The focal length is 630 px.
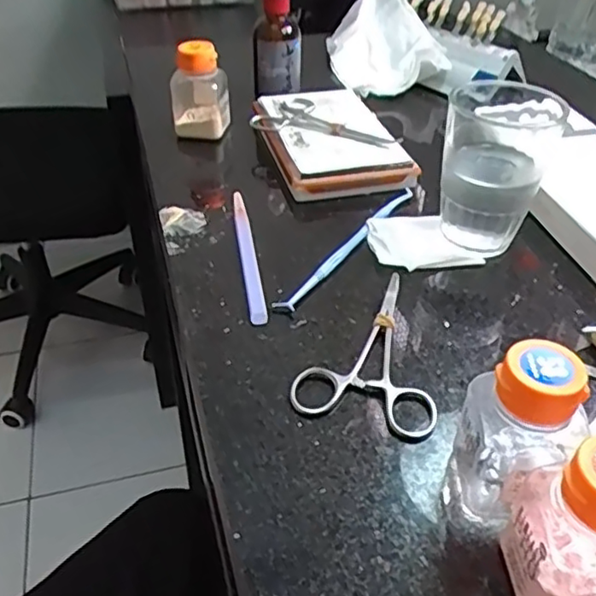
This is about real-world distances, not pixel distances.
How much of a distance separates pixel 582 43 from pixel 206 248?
54.6 centimetres

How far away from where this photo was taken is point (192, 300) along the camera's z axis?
36.7 centimetres

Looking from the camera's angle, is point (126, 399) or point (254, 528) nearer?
point (254, 528)

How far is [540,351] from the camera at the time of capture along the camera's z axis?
9.22 inches

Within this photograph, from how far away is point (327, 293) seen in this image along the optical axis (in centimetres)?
37.6

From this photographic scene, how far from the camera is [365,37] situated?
65.9 centimetres

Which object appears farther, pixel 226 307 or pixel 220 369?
pixel 226 307

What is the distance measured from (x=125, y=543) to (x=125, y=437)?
0.700 metres

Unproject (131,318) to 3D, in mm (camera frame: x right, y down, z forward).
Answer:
(-379, 47, 1424)

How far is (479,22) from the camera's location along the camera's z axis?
24.14 inches

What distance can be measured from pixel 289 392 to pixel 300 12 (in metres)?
0.880

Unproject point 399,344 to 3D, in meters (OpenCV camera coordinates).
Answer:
(0.054, 0.025, 0.337)

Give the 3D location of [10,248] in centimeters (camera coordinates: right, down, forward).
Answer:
(-78.5, -13.6, 171.3)

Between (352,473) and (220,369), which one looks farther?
(220,369)

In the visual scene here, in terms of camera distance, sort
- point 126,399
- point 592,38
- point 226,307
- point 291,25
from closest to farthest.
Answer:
point 226,307, point 291,25, point 592,38, point 126,399

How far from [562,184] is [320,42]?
401 millimetres

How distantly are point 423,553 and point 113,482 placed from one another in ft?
3.405

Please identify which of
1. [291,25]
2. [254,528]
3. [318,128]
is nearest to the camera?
[254,528]

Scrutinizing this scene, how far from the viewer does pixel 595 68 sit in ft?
2.382

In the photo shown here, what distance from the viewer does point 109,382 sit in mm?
1390

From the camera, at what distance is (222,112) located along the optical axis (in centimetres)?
53.4

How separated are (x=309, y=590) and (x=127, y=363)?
4.013 feet

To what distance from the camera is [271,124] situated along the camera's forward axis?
51.1 centimetres
